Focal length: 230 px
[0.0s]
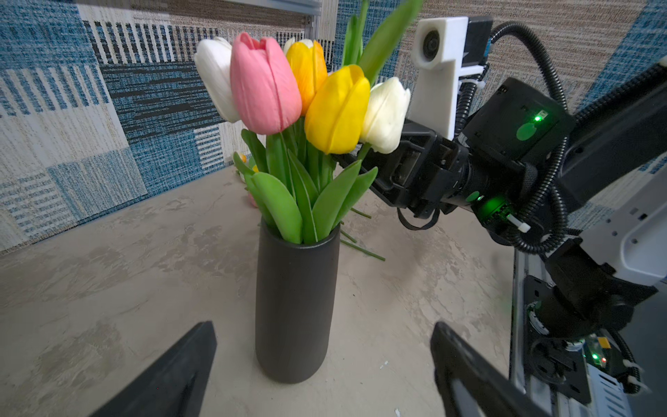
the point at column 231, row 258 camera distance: 43.0 cm
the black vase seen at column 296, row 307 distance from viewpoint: 21.0 cm
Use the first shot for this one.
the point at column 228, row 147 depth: 69.8 cm
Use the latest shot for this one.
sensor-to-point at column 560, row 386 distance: 31.2 cm
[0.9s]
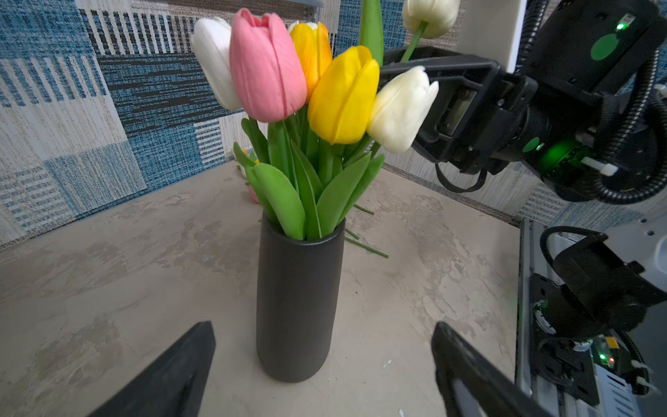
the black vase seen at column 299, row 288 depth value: 19.1 cm
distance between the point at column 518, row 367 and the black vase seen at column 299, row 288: 36.0 cm
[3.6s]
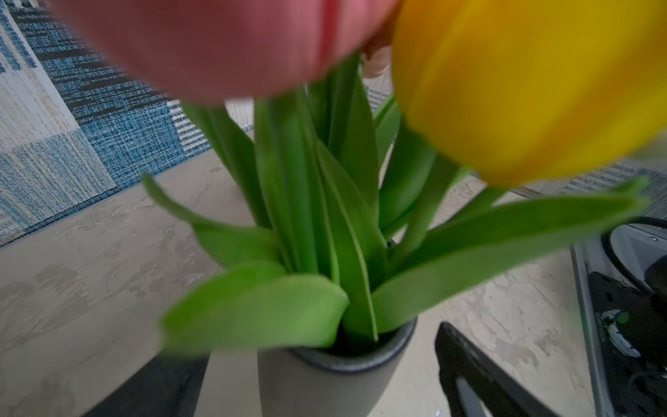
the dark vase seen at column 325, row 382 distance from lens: 8.2 cm
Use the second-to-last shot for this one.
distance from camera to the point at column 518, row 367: 32.8 cm
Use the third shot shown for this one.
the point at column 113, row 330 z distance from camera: 27.1 cm
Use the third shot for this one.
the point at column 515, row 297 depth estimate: 33.9 cm
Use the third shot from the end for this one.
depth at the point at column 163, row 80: 50.5 cm
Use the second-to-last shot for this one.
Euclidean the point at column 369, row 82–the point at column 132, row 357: 38.8 cm
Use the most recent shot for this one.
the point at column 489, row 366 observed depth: 6.9 cm
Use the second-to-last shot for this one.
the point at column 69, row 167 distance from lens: 43.5 cm
